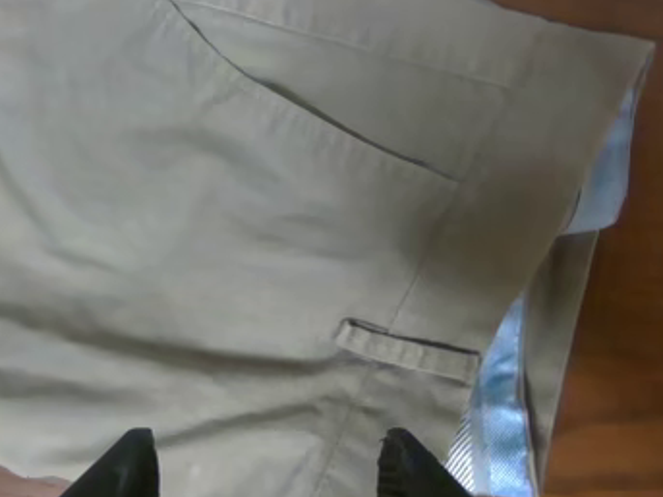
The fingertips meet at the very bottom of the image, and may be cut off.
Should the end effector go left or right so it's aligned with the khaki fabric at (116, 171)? left
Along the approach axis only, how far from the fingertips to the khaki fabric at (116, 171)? 19.5 centimetres
